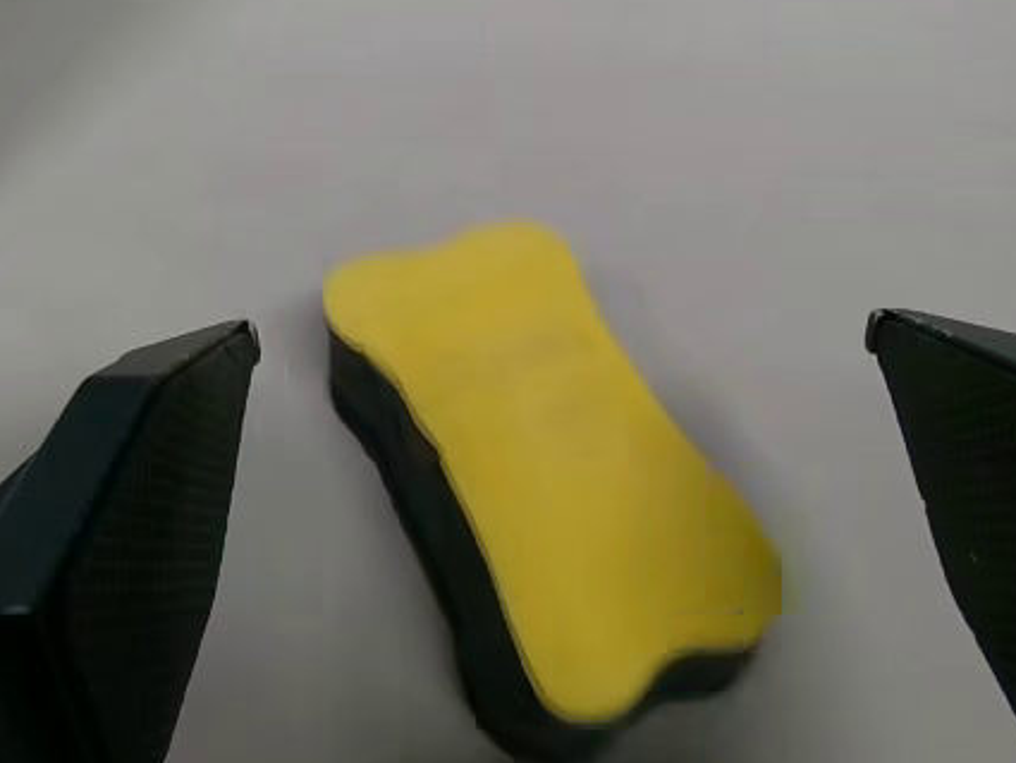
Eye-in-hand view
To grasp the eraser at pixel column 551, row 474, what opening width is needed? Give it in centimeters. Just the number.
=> 3.6
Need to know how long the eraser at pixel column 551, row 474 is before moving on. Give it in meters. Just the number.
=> 0.067
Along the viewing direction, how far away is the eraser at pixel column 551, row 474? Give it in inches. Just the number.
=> 4.3
